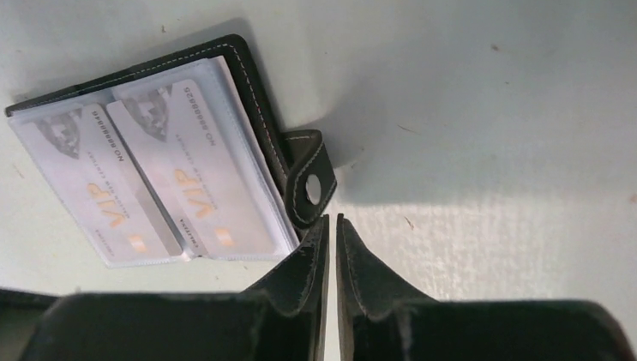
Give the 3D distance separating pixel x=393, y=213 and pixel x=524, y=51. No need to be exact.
0.08 metres
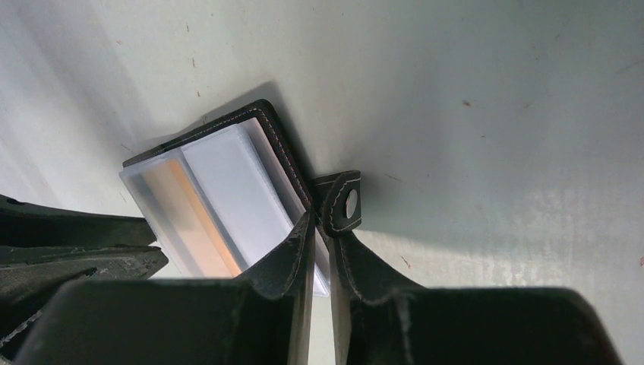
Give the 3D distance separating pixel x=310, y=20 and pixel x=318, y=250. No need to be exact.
0.10 metres
